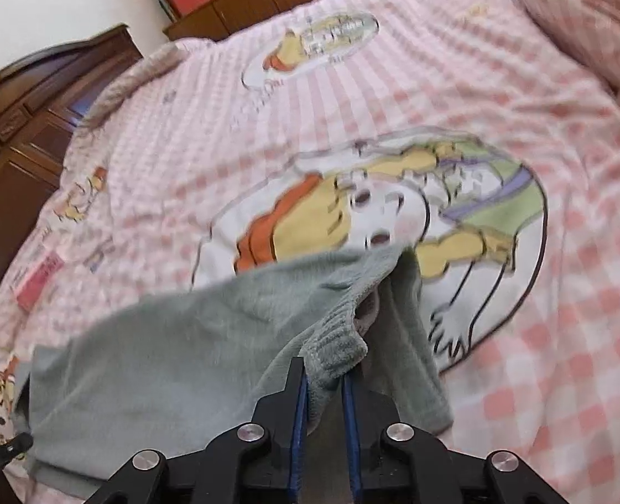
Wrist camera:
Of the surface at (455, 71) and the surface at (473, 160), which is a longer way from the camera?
The surface at (455, 71).
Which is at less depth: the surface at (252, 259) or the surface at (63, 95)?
The surface at (252, 259).
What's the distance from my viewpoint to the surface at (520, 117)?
Roughly 281 mm.
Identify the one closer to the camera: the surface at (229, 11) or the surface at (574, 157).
The surface at (574, 157).
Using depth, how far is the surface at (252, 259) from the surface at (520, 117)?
Roughly 305 mm.
